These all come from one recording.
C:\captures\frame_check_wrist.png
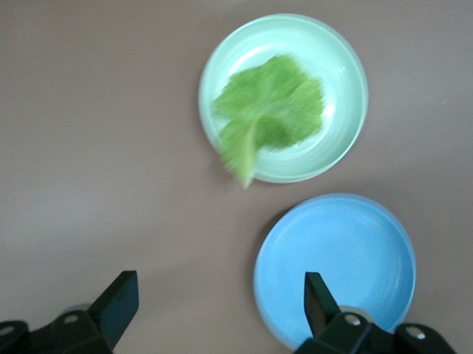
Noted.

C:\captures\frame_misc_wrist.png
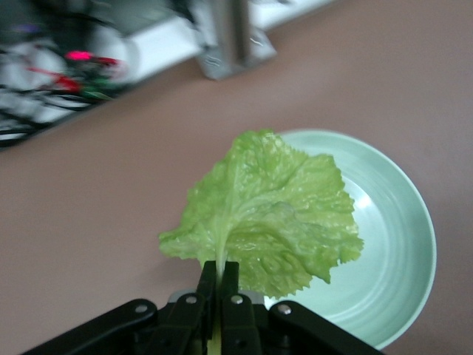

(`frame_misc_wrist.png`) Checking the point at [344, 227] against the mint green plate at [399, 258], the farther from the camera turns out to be the mint green plate at [399, 258].
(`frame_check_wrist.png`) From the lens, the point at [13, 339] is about 0.09 metres away.
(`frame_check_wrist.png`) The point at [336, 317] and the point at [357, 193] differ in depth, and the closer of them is the point at [336, 317].
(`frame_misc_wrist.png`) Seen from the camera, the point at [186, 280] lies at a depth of 0.28 metres.
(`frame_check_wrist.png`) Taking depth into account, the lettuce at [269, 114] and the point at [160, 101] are 0.14 metres apart.
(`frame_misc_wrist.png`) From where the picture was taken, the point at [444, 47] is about 0.33 metres away.
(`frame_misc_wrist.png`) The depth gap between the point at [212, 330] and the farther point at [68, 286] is 0.16 metres.
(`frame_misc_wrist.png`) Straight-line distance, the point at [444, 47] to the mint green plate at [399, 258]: 0.25 metres.
